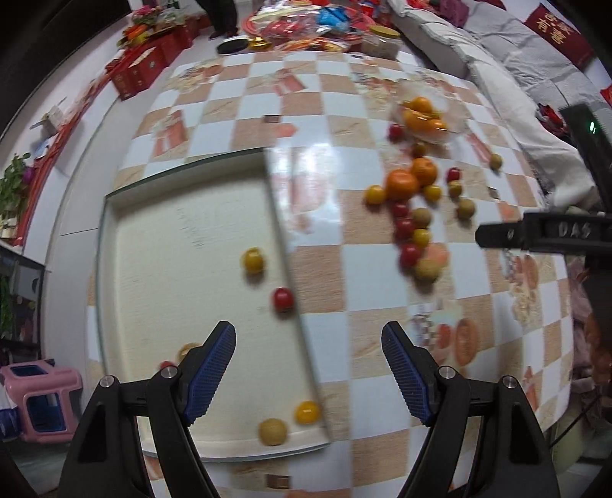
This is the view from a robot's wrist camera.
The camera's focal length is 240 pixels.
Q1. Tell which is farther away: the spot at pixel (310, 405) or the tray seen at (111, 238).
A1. the tray seen at (111, 238)

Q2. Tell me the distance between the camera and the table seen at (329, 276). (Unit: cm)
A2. 22.5cm

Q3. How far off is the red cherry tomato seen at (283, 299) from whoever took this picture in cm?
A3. 20.0cm

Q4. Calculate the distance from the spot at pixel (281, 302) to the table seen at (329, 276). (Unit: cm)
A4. 5.4cm

